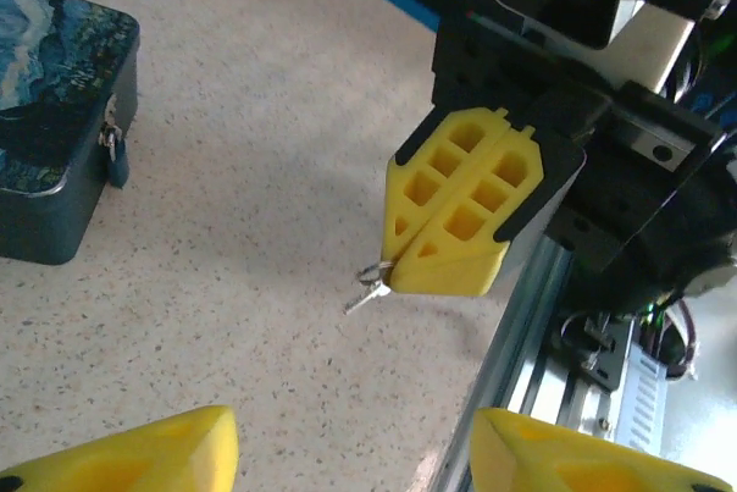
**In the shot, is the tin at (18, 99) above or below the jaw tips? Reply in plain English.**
The tin at (18, 99) appears above the jaw tips in the shot.

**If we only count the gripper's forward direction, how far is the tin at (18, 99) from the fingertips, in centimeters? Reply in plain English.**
Measured along the approach axis, the fingertips are short of the tin by 20.7 cm.

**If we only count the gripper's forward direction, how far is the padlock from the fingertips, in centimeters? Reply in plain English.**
Measured along the approach axis, the fingertips are short of the padlock by 25.0 cm.

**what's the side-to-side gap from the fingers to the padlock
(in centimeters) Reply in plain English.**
The left-right offset of the padlock with respect to the end effector is 16.4 cm left.

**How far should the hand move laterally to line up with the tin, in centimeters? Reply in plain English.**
In the left-right direction, the tin is displaced from the claw by 19.1 cm left.

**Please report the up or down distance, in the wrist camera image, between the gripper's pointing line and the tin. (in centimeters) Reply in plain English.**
In the end effector frame, the vertical misalignment between the approach axis and the tin is 3.1 cm up.

